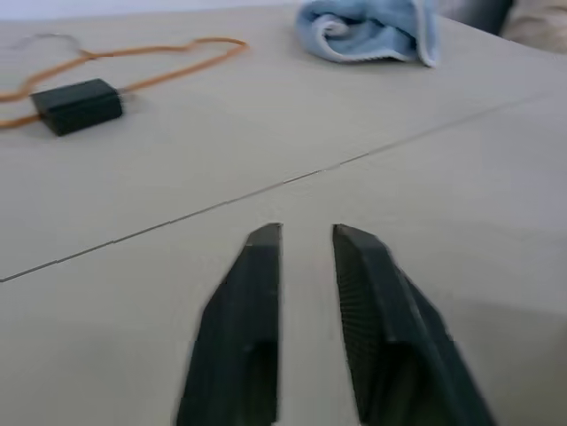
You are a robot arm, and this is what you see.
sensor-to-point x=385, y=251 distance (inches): 3
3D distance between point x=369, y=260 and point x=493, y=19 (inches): 38
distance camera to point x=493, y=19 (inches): 31
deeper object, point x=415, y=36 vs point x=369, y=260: point x=415, y=36
